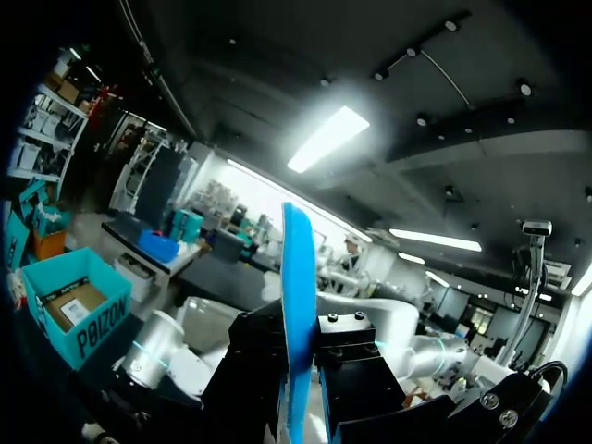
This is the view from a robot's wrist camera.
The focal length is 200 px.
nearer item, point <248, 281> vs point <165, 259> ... point <165, 259>
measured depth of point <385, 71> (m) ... 1.40
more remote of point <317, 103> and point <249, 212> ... point <249, 212>
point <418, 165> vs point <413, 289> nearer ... point <418, 165>
